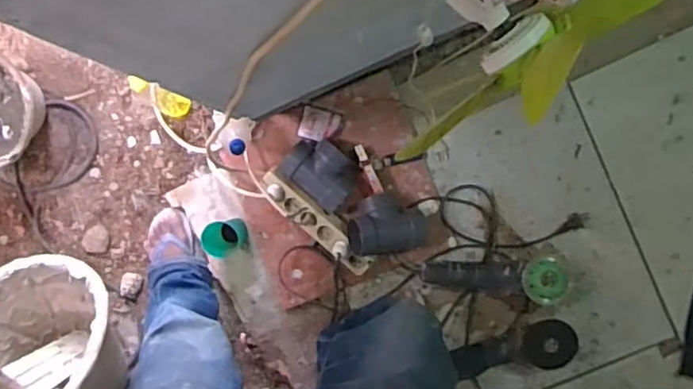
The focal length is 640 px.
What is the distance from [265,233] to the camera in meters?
1.336

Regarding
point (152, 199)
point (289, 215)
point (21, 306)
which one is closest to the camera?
point (21, 306)

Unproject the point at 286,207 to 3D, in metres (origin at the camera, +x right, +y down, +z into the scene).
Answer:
(-0.124, 0.027, 1.302)

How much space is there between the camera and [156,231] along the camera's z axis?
4.588ft

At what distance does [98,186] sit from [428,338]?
2.848ft

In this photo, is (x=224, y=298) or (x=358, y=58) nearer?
(x=358, y=58)

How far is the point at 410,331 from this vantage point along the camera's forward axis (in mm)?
885

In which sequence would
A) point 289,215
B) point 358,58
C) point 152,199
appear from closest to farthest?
1. point 358,58
2. point 289,215
3. point 152,199

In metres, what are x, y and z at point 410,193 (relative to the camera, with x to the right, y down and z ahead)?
(0.133, -0.002, 1.341)

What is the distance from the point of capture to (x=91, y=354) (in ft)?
2.394

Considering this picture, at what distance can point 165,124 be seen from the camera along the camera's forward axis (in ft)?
4.448

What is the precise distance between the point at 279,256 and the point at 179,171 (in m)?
0.293

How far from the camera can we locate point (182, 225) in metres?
1.367

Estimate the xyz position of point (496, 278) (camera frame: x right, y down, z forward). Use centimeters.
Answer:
(31.2, 17.6, 133.8)

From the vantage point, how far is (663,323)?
1.357 m

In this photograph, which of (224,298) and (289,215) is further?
(224,298)

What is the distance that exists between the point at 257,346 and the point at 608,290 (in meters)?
0.770

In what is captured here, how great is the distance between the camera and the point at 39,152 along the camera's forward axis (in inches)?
54.13

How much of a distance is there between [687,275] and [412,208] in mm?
578

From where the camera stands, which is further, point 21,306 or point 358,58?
point 358,58

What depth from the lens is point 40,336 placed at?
908mm

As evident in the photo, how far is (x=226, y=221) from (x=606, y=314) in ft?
2.719

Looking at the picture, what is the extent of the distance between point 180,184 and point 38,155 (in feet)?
1.044
